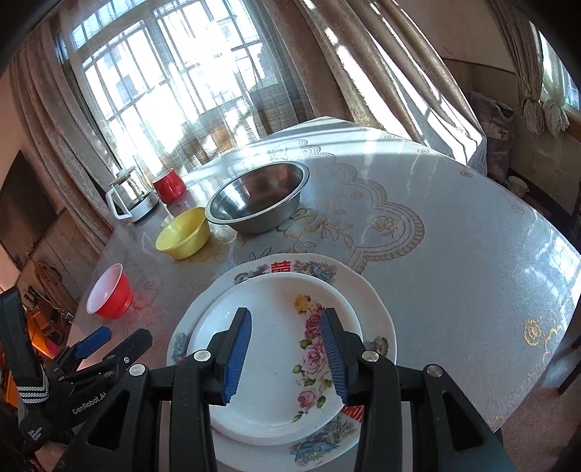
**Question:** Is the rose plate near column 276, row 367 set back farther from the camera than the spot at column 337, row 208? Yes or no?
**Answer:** no

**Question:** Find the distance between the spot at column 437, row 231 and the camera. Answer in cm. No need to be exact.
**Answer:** 23 cm

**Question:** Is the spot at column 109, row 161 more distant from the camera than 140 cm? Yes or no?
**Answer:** no

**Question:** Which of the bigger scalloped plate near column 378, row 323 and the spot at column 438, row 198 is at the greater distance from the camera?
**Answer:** the spot at column 438, row 198

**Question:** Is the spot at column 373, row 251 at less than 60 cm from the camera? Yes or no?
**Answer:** yes

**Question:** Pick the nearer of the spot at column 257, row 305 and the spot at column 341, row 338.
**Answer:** the spot at column 341, row 338

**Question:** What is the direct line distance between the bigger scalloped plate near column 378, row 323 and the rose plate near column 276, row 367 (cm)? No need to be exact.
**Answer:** 9 cm

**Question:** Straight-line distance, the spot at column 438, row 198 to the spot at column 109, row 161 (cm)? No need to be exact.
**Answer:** 128 cm

